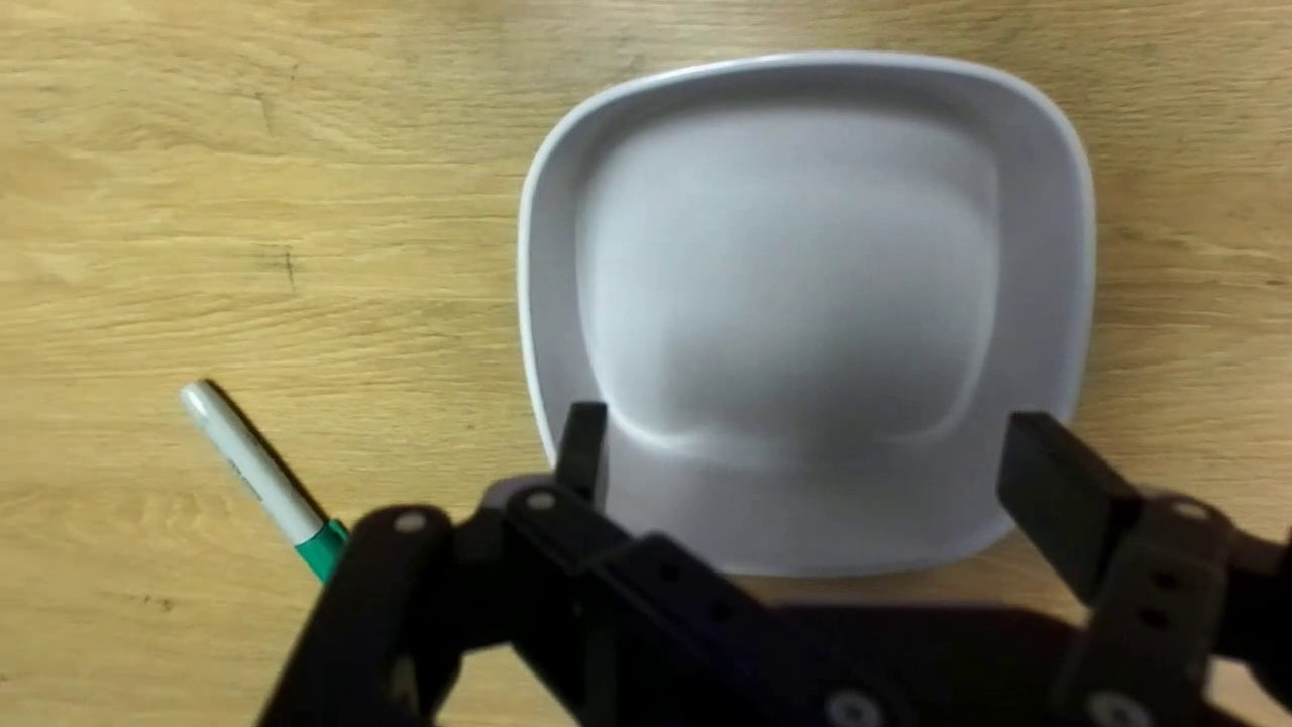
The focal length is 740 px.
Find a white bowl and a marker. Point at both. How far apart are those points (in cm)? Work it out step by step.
White bowl: pixel (798, 252), depth ≈ 28.9 cm
Marker: pixel (251, 465), depth ≈ 33.7 cm
Difference in the image plane ≈ 25.6 cm
Depth difference = 33.7 − 28.9 = 4.8 cm
Straight-line distance = √(difference in the image plane² + depth difference²) = √(25.6² + 4.8²) = 26.0 cm
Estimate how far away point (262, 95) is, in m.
0.284
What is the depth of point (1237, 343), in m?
0.288
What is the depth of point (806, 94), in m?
0.265
